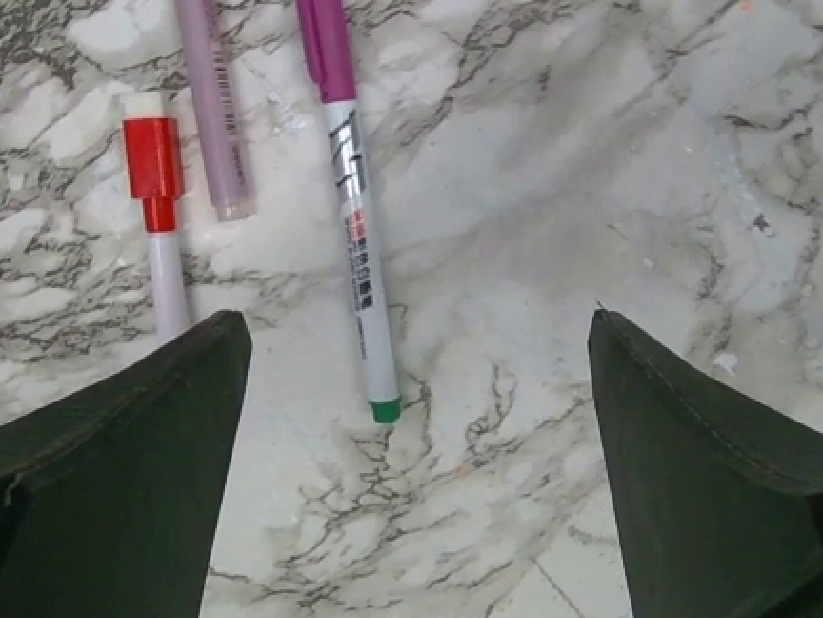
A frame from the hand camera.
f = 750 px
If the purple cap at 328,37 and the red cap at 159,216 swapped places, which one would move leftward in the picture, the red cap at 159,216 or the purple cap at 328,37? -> The purple cap
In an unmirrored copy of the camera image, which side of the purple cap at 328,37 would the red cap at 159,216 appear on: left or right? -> Left
